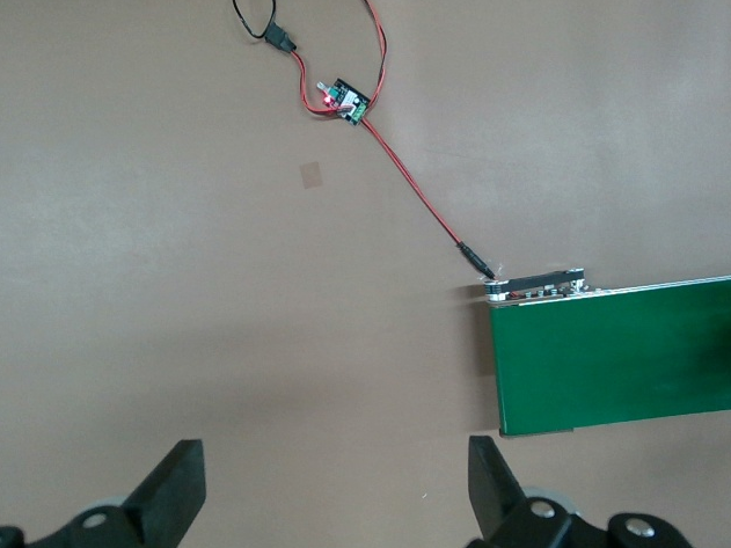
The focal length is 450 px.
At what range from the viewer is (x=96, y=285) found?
0.57 meters

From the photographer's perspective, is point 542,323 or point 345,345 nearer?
point 542,323

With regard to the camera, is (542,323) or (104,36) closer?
(542,323)

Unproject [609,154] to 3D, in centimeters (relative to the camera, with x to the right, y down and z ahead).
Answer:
(29.9, -14.6, 54.4)

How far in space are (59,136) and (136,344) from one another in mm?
275

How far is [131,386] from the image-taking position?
0.58 meters

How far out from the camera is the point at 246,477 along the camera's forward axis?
583 mm

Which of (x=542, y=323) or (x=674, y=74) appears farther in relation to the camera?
(x=674, y=74)

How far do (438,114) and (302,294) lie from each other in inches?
10.90

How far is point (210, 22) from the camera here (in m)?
0.54

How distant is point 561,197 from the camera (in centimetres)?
55.0

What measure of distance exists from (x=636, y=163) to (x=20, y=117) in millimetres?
759

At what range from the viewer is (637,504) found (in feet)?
1.90

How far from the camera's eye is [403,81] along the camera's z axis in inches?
21.32

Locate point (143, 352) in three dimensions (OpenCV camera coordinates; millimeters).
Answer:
(-286, 101, 573)

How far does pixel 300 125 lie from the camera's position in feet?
1.80

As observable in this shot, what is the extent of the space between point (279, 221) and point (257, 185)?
52 mm

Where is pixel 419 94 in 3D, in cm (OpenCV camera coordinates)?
(6.6, -21.7, 54.2)

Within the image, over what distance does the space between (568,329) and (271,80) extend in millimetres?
452

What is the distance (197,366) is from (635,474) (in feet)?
1.92

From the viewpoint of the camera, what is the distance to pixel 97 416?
58.1 cm
